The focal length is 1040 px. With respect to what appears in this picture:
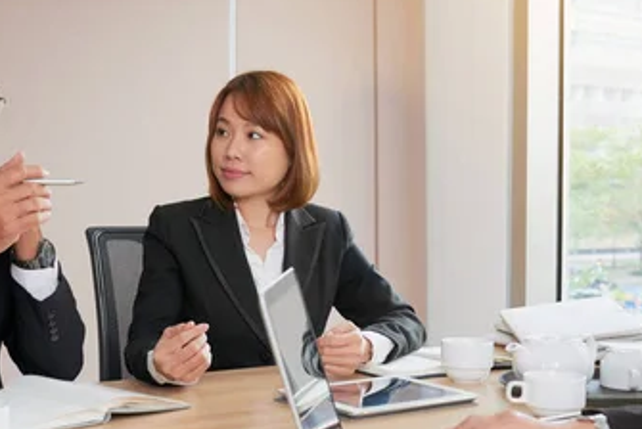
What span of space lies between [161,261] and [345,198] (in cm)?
243

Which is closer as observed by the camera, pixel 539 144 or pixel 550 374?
pixel 550 374

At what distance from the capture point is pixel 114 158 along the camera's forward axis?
4064 millimetres

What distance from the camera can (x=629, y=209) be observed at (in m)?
4.58

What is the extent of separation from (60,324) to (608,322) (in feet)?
3.89

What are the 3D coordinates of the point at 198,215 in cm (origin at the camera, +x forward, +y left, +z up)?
(247, 29, 0)

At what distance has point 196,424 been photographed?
160 cm

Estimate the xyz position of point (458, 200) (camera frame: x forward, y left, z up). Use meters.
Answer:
(4.96, -0.65, 0.07)

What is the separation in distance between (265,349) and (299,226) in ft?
1.14

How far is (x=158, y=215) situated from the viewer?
2.44 meters

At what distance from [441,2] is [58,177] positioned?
6.94 ft

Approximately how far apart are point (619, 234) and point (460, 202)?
29.2 inches

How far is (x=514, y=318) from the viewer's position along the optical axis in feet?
7.46

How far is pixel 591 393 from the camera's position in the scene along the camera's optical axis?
1.75m

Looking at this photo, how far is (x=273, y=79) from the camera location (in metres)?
2.56

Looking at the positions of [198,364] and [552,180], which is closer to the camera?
[198,364]

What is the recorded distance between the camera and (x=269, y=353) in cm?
234

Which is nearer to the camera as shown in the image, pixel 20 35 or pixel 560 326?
pixel 560 326

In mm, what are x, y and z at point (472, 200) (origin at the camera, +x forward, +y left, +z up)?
(4911, -710, 68)

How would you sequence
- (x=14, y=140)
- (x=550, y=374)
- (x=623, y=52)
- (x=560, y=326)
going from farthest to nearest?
(x=623, y=52) → (x=14, y=140) → (x=560, y=326) → (x=550, y=374)

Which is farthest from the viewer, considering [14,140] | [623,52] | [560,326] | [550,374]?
[623,52]

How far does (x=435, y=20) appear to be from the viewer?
5.02 m

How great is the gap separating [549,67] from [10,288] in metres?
3.23
